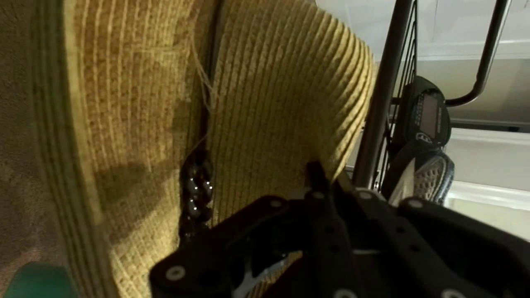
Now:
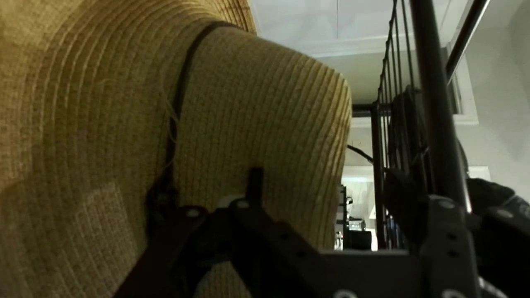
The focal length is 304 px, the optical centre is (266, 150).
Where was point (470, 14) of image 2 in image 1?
[495, 18]
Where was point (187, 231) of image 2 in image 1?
on the gripper
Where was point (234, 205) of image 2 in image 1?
on the gripper
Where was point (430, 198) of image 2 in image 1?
on the gripper
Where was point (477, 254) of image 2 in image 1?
on the gripper
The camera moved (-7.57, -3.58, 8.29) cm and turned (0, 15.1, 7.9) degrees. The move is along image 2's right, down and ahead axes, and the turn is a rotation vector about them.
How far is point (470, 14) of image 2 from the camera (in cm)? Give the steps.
In image 1: (495, 18)
Lens distortion: small
Without the rotation = (495, 18) rotated by (0, -15.1, -7.9) degrees = (372, 14)
Disparity in x = 372 − 470 = -98 px
Pixels from centre = 372 − 266 = 106 px
Depth = (focal length × move right − pixels from centre × move ahead) / disparity = (304 × (-7.57) − 106 × 8.29) / (-98) = (-2301.28 − 878.74) / (-98) = -3180.02 / (-98) = 32.4 cm
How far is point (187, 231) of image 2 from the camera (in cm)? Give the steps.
In image 1: it moves with the camera, so can't triangulate
Estimated depth ≈ 10.2 cm
